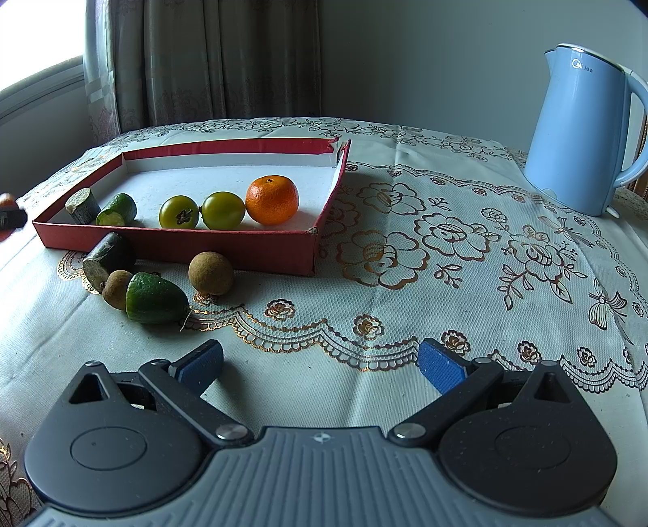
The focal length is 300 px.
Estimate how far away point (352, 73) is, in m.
1.016
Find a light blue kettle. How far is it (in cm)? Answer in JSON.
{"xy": [565, 156], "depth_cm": 28.4}
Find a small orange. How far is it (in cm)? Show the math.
Position in the image: (271, 198)
Opposite edges: (246, 200), (298, 200)
Size in pixels = 298 − 246 = 52 px
Physical size ≈ 4.2 cm
Depth = focal length × physical size / size in pixels = 300 × 4.2 / 52 = 24.2 cm
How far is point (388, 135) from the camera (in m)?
0.458
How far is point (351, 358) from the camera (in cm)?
15.2
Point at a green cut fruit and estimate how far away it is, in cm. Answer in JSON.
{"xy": [154, 300], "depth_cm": 15.6}
